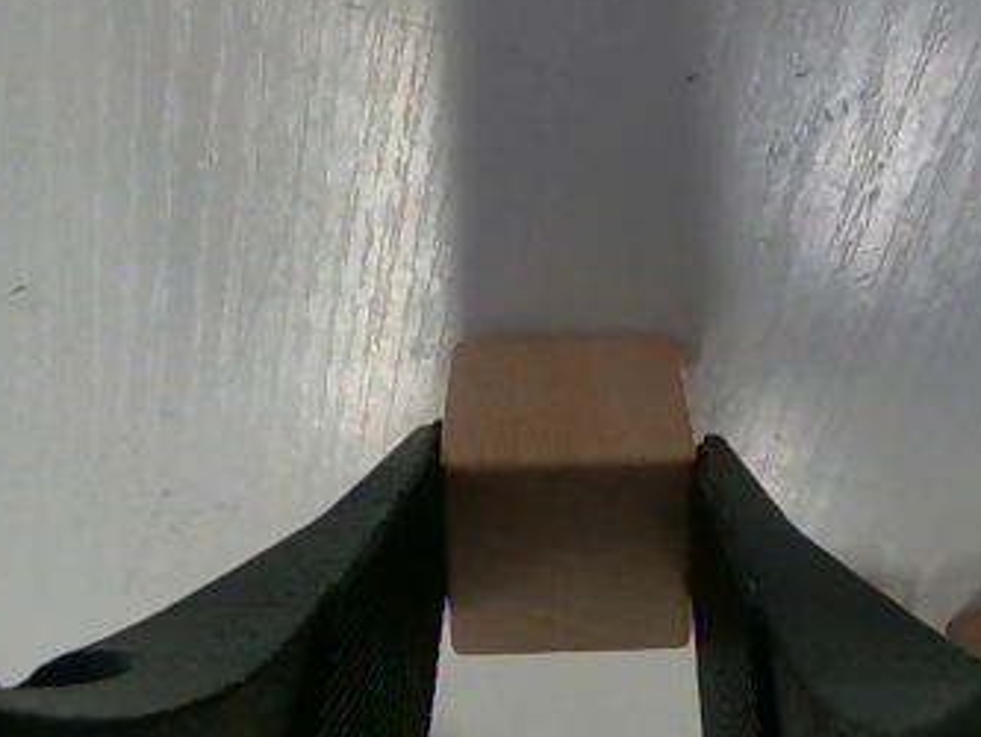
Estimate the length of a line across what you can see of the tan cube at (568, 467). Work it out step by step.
Actual size ~ 4.1 cm
Edge pixels: (568, 337), (568, 650)
Apparent size = 650 - 337 = 313 px
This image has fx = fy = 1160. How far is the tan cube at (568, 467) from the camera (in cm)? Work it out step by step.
Depth = focal length * actual size / apparent size = 1160 * 4.1 / 313 = 15.2 cm
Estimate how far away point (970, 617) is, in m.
0.180
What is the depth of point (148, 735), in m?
0.055
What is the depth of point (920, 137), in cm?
14.6
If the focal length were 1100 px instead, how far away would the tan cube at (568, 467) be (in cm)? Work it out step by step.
Depth = focal length * actual size / apparent size = 1100 * 4.1 / 313 = 14.4 cm
